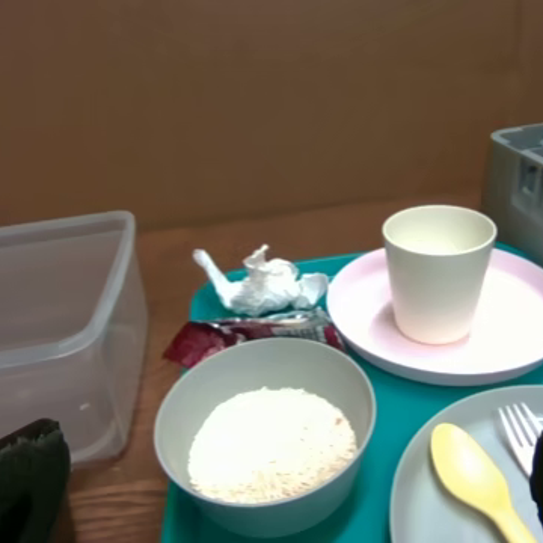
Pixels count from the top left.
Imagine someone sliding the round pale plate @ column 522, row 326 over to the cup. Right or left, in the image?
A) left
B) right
A

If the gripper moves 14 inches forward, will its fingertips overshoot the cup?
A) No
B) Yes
B

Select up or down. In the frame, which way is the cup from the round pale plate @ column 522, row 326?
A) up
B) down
A

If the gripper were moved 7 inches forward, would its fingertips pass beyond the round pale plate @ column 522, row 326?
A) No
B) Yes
A

